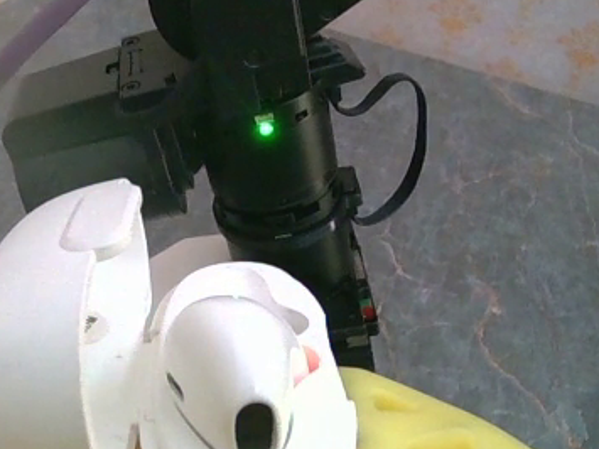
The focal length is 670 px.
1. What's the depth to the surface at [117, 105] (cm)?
About 23.4 centimetres from the camera.
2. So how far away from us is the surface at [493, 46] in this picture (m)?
Roughly 0.747 metres.
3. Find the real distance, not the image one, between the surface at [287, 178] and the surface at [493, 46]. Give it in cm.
Around 55.9 centimetres, point to point.
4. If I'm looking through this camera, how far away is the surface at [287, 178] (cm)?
The surface at [287, 178] sits about 26.5 centimetres away.
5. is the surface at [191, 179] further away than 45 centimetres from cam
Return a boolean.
false
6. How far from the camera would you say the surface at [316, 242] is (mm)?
I'd say 287 millimetres.
